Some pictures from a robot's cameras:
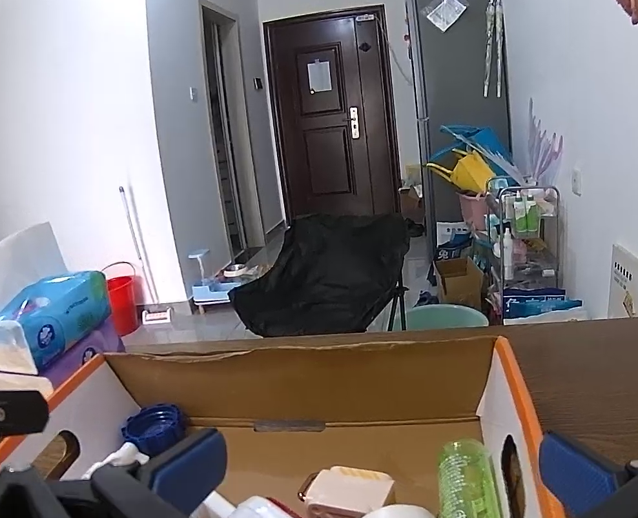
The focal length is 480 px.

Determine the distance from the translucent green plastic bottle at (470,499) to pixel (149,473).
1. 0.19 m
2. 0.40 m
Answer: 1.
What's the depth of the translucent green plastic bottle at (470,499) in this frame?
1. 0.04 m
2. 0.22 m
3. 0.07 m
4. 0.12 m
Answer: 2.
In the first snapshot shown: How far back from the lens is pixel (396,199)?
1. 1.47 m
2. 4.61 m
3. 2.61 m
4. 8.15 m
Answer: 2.
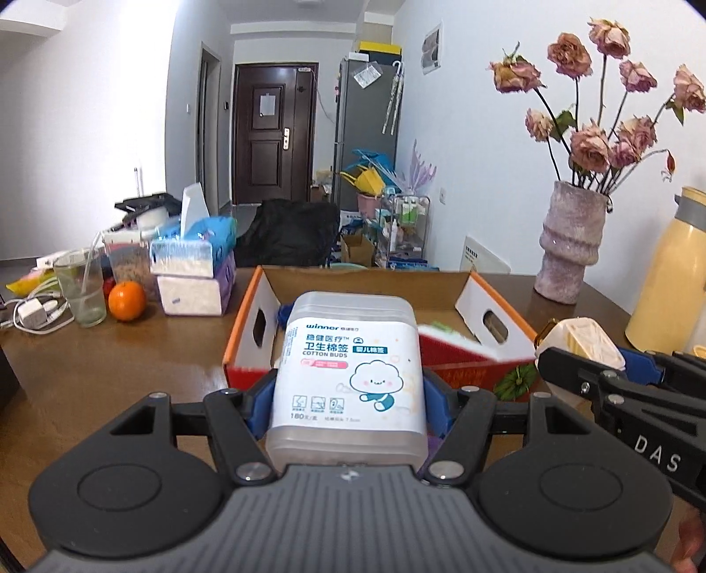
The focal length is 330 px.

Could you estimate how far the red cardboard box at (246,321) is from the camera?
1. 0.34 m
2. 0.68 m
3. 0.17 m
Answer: 1.
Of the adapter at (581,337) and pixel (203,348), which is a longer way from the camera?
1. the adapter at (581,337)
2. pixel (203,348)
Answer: 2.
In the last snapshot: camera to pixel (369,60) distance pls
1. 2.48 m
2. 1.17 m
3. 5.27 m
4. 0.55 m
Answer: 1.
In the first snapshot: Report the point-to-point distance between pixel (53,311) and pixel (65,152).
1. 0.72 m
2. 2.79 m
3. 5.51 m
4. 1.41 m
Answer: 2.
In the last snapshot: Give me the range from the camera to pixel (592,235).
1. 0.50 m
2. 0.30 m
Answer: 1.
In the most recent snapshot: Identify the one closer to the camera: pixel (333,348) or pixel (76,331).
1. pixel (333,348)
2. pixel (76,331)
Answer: 1.
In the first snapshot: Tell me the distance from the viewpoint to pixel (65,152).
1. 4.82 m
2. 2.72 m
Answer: 2.
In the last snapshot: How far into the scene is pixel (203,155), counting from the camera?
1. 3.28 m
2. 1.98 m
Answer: 1.
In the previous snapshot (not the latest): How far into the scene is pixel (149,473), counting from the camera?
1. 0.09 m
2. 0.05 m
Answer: 1.
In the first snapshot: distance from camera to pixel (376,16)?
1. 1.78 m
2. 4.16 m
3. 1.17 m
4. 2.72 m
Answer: 2.
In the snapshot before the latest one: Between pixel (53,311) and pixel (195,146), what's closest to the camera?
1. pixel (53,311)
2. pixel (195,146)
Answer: 1.
